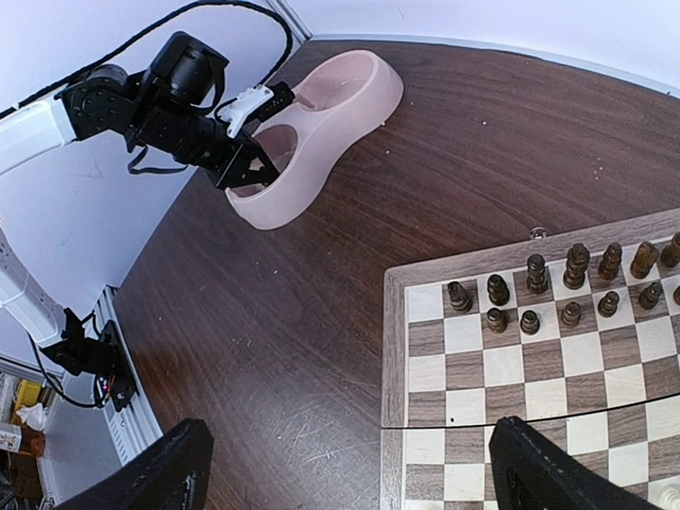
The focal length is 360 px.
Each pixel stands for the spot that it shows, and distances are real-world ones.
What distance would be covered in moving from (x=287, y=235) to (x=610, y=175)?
37.7 cm

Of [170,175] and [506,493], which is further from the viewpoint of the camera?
[170,175]

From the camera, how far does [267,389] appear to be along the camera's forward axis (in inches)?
14.56

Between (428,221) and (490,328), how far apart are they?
0.138 metres

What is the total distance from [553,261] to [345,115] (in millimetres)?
306

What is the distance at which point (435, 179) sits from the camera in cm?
37.8

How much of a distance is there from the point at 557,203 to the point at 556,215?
1.3cm

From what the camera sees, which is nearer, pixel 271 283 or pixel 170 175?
pixel 271 283

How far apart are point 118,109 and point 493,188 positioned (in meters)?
0.379

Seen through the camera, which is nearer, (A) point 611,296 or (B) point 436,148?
(A) point 611,296

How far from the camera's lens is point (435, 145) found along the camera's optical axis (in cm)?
39.7

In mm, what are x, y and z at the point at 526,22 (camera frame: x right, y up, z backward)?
(237, 299, -364)

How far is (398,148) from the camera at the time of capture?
0.422 m

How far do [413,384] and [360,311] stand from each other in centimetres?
10.2

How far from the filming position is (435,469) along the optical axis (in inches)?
9.18

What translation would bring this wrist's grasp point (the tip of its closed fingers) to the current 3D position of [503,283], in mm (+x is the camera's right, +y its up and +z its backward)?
(109, 33, -144)

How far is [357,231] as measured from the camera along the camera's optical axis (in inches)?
15.77

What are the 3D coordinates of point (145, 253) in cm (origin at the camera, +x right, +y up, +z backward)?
(-40.0, -0.3, -64.6)

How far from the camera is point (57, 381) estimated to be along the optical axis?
2.111 feet

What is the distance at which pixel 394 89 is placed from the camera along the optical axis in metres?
0.445

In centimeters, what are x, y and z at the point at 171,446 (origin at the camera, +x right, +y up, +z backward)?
(-4.4, -4.9, -7.4)

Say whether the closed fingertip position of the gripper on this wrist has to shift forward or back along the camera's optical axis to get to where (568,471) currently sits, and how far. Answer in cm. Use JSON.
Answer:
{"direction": "back", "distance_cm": 3.4}

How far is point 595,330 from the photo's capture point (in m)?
0.217

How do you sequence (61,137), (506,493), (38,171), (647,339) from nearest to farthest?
(506,493) → (647,339) → (61,137) → (38,171)

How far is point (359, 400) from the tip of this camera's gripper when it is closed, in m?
0.238

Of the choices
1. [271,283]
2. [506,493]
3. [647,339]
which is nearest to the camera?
[506,493]

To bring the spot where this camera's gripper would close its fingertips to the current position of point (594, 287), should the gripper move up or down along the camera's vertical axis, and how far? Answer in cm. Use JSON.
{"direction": "up", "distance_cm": 2.8}
